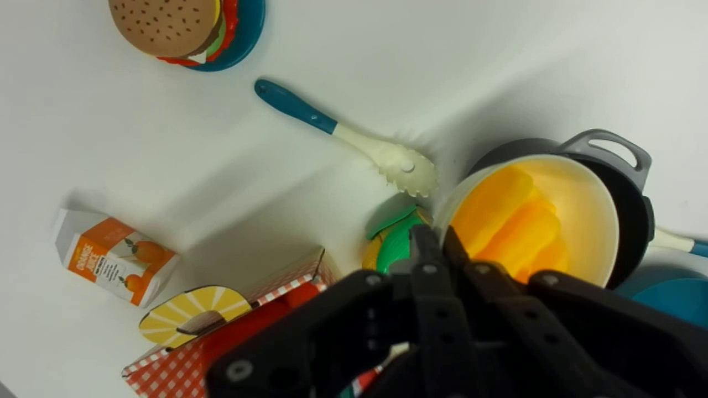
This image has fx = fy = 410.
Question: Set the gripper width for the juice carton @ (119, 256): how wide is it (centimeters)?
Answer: Maybe 5.6 cm.

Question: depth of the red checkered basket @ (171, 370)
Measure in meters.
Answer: It's roughly 0.356 m from the lens.

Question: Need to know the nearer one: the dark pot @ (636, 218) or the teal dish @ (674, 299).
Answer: That's the dark pot.

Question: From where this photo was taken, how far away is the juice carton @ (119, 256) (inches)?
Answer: Its depth is about 13.5 in.

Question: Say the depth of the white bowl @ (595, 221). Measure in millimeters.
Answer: Somewhere near 187 mm.

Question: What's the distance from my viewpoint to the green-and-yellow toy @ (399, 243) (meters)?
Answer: Around 0.335 m.

